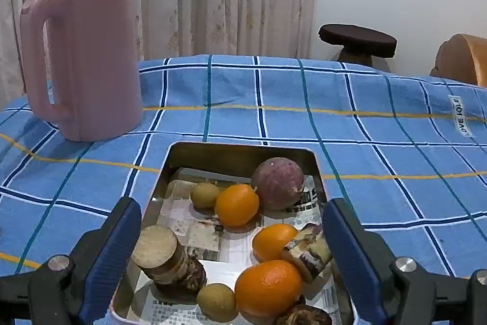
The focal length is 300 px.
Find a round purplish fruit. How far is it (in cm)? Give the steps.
Position in the image: (279, 183)
Endpoints: (256, 193), (306, 176)
Size in the image = sqrt((306 - 256)**2 + (193 - 176)**2) = 53 px
Actual size ~ 4.9 cm
Depth = focal length * actual size / size in the image = 300 * 4.9 / 53 = 27.7 cm
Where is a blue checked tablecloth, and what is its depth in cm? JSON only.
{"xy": [399, 128], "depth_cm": 43.7}
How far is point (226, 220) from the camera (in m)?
0.259
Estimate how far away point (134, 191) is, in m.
0.302
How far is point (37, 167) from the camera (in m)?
0.324
